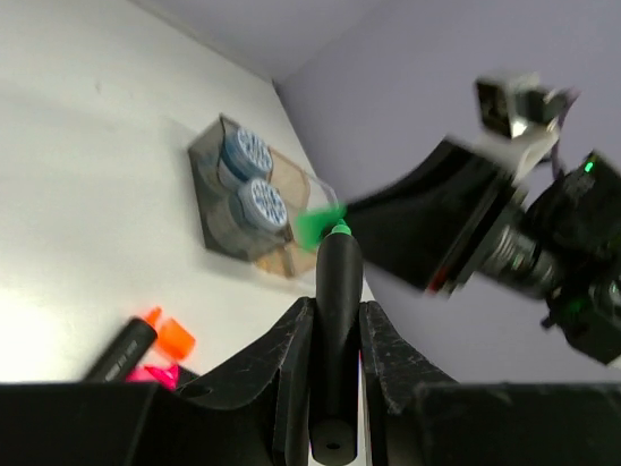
How wide must the gripper open to fit around the orange cap seen at (175, 340)? (in cm) Leave out the unit. Answer: 3.3
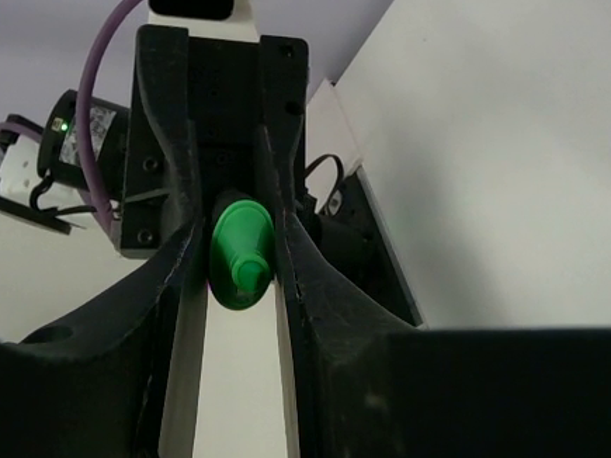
How wide must the gripper open to fit around the green cap? (in cm) Leave out the unit. Answer: 1.4
